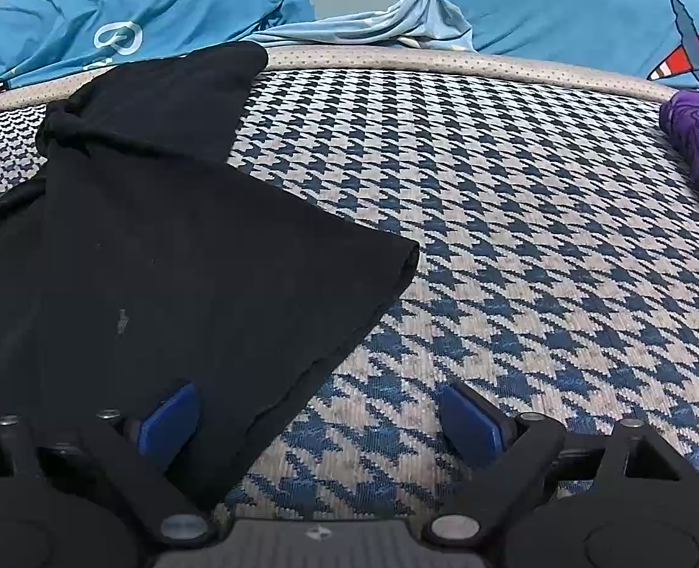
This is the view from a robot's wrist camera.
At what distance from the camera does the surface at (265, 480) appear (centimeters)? Looks like 14.0 cm.
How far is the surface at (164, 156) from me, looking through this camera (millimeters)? 260 mm or so.
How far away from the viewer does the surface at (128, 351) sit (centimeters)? Its depth is about 17.1 cm.
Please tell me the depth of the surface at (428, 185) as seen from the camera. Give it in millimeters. It's about 285 mm away.
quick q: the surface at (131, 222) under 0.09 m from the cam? No
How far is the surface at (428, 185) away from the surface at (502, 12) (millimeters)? About 336 mm, straight-line.
